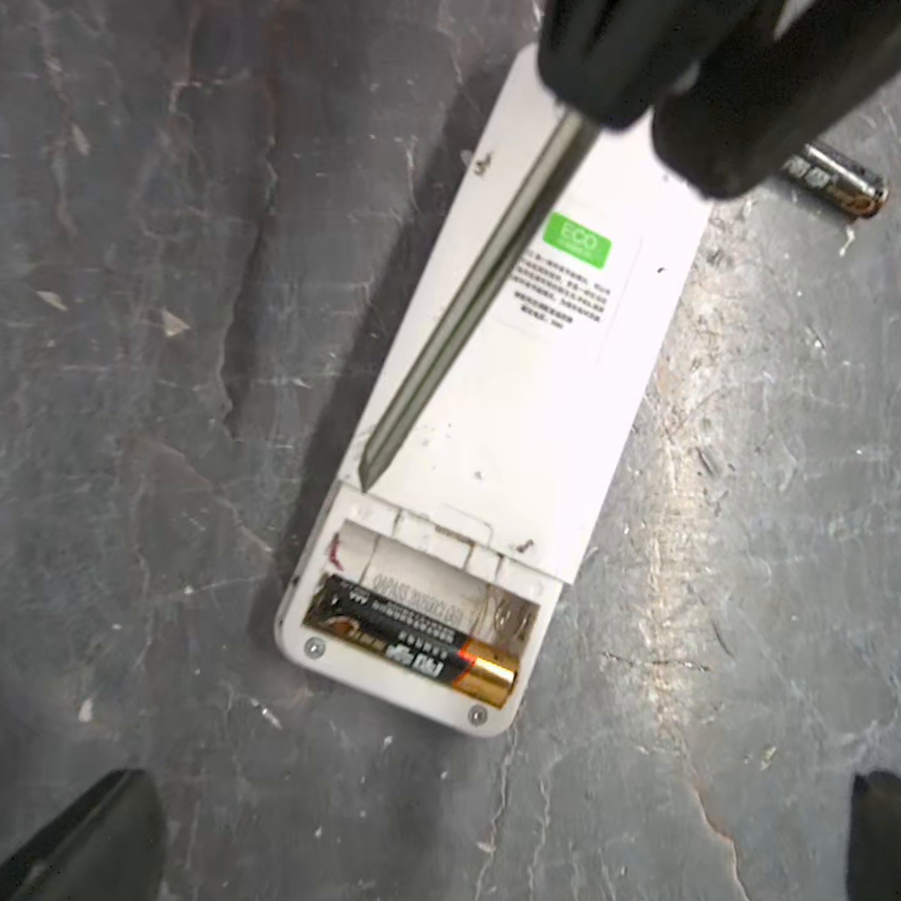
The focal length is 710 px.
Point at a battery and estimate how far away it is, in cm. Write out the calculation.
Pixel: (369, 620)
Edges: (314, 597), (514, 683)
Apparent size = √((514 − 314)² + (683 − 597)²) = 218 px
Real size ≈ 4.4 cm
Depth = focal length × real size ÷ apparent size = 710 × 4.4 ÷ 218 = 14.3 cm
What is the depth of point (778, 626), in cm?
17.8
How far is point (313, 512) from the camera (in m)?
0.158
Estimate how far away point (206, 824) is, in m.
0.149
